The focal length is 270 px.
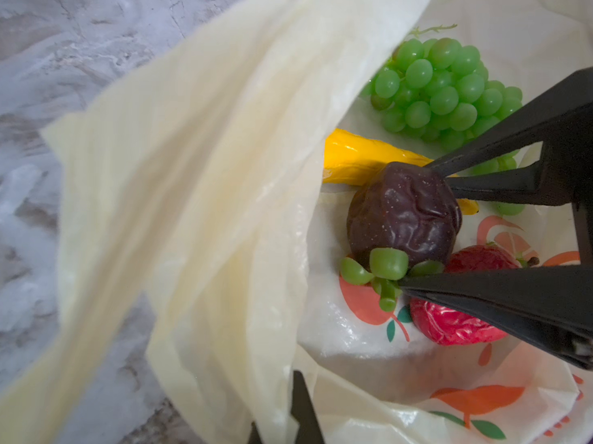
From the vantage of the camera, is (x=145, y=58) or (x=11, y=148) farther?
(x=145, y=58)

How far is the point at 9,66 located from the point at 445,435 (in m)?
0.27

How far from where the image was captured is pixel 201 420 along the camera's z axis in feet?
0.36

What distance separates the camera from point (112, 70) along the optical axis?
16.6 cm

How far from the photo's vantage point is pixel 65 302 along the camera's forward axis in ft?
0.38

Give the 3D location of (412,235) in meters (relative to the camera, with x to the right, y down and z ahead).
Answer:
(0.056, 0.006, 0.133)

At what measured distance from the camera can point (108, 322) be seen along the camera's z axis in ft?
0.38

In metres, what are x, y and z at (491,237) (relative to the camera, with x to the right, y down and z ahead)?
(0.146, 0.012, 0.208)

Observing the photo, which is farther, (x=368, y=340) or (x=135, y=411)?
(x=368, y=340)

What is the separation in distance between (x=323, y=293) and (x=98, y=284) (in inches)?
4.27

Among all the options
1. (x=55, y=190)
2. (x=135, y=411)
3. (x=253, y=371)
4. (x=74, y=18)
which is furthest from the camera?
(x=74, y=18)

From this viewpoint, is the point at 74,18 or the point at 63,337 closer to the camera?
the point at 63,337

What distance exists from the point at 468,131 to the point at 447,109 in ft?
0.09

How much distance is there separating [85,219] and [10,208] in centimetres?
3.1

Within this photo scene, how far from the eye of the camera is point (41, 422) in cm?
9.9

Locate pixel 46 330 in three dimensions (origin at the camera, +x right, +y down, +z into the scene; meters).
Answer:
(-0.104, 0.042, 0.109)

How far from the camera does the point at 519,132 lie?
121 millimetres

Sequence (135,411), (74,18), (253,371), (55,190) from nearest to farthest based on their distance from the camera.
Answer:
(253,371) < (135,411) < (55,190) < (74,18)

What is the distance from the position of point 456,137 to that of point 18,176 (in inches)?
10.49

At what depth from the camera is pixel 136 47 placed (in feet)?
0.58

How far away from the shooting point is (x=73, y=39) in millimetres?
165

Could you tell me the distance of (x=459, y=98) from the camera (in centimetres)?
19.3

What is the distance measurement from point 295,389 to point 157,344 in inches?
2.76
